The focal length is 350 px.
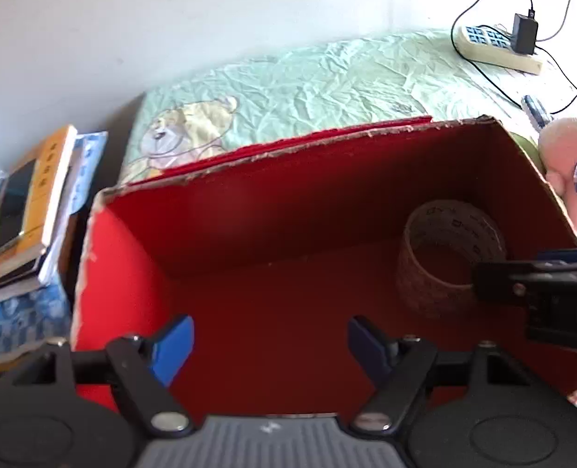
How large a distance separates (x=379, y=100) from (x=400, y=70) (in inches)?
3.71

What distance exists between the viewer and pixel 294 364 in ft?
0.832

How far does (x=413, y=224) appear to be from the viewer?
255 millimetres

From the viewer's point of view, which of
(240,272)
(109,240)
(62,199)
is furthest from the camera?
(62,199)

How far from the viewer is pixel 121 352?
0.282 ft

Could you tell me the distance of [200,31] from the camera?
503mm

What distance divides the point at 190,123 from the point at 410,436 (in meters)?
0.482

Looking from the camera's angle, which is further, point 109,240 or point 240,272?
point 240,272

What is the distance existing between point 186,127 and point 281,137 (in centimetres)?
14.4

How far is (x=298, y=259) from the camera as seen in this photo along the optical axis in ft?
0.995

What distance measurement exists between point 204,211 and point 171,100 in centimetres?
36.3

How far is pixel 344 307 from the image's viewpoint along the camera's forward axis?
10.79 inches

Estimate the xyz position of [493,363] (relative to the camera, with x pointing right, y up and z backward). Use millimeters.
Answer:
(58, -36, -81)

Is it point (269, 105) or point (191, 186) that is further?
point (269, 105)

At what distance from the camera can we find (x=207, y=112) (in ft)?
1.559

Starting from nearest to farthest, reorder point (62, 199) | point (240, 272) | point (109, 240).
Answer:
1. point (109, 240)
2. point (240, 272)
3. point (62, 199)

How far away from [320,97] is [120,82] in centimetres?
36.8

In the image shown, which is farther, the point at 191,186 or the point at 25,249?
the point at 25,249

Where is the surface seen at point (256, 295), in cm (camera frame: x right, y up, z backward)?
(-2.6, -5.2, -29.1)

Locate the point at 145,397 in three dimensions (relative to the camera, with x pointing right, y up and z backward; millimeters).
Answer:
(-31, -36, -66)

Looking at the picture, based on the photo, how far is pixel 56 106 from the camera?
53.2cm

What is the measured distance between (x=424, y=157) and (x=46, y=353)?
242 millimetres

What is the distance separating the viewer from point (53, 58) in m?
0.458
